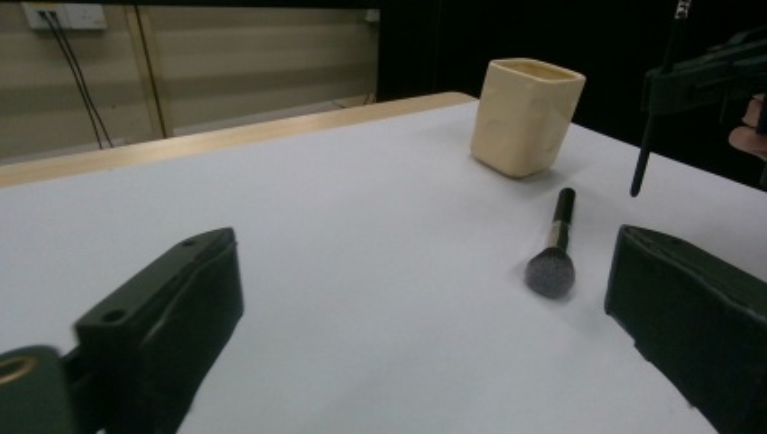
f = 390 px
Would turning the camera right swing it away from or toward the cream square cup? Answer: Toward
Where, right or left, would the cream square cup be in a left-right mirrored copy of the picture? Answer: Left
